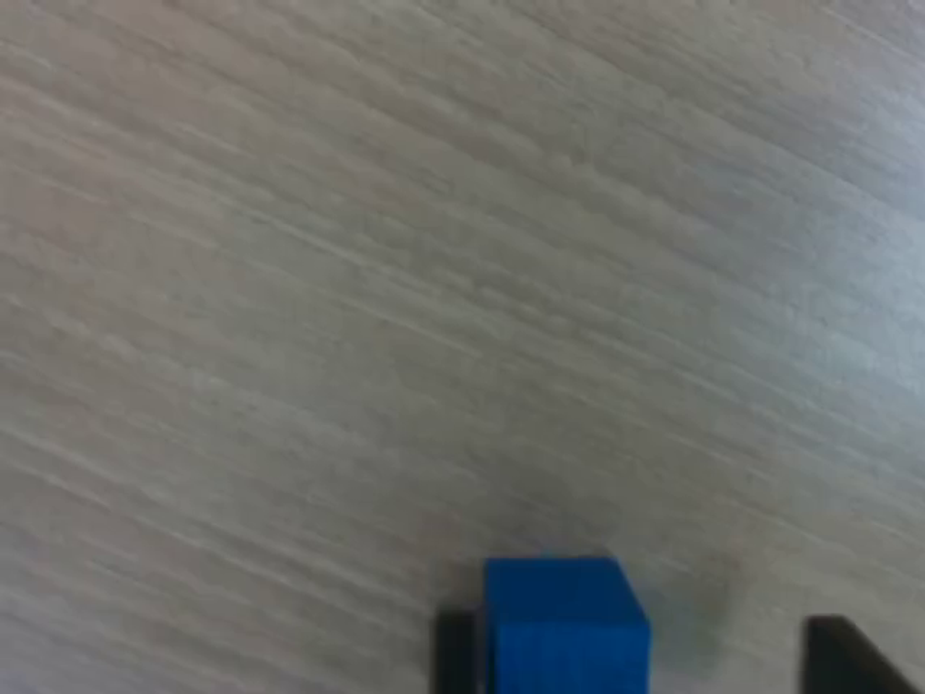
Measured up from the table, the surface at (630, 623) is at 1.0 inches.
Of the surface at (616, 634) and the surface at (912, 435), the surface at (912, 435) is lower.
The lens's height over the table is 6.1 inches.
